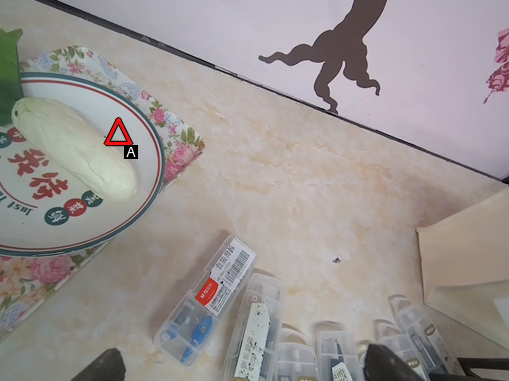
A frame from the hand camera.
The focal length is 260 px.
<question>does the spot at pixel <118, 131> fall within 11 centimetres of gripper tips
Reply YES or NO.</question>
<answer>NO.</answer>
